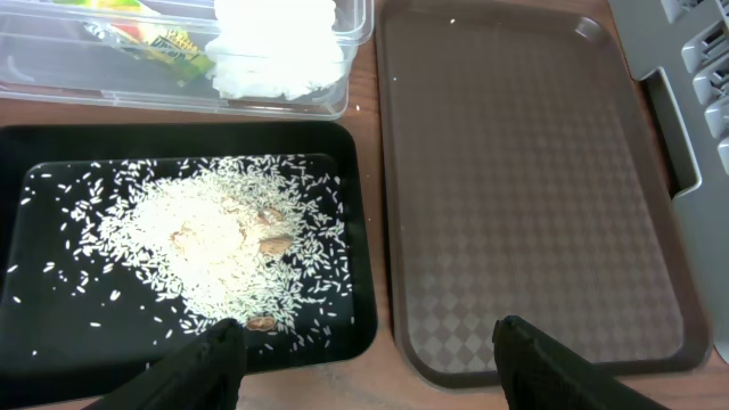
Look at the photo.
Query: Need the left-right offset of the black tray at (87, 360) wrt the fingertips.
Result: 19cm left
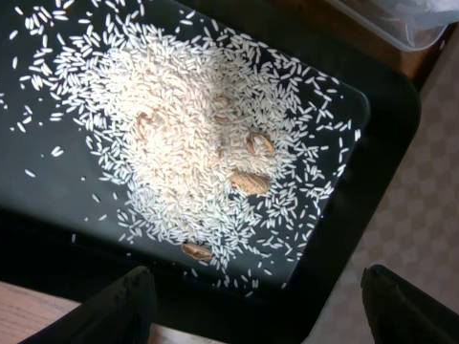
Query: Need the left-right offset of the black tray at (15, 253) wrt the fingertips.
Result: 14cm left
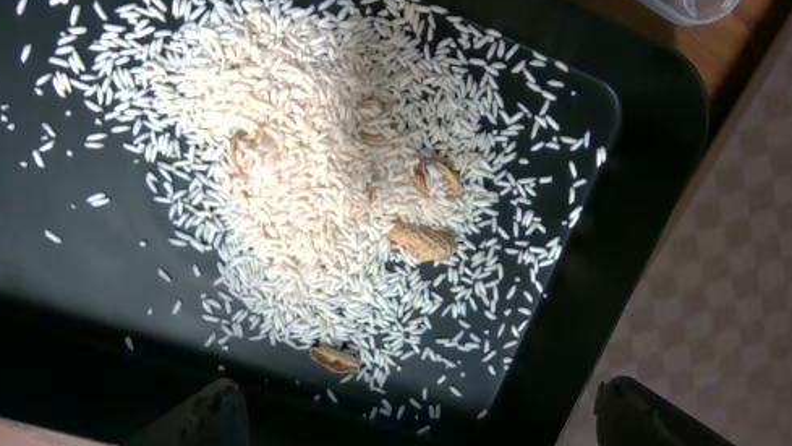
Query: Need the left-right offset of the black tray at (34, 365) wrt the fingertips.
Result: 14cm left
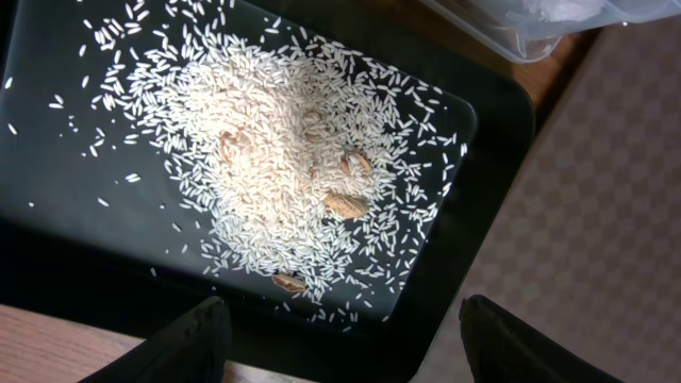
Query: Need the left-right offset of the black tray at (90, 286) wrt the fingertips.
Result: 14cm left
